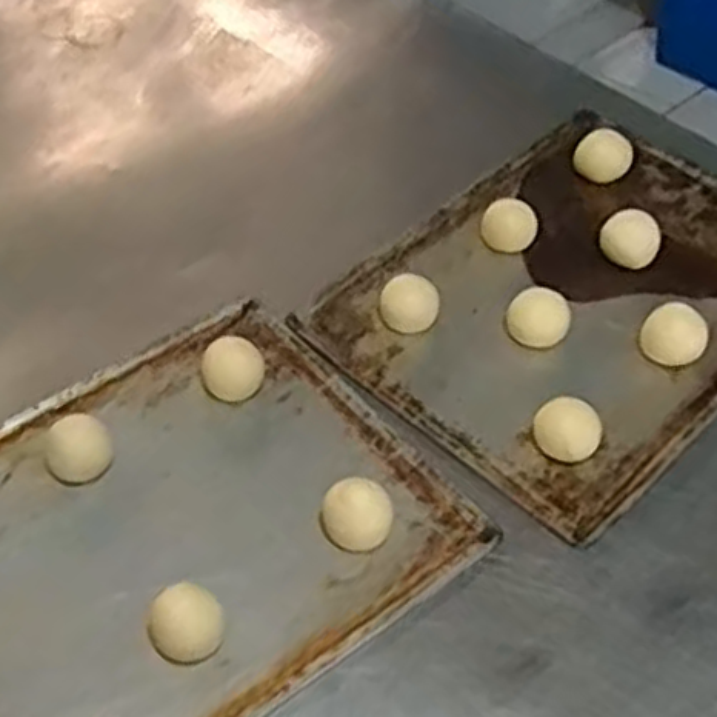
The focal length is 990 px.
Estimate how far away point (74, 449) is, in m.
0.759
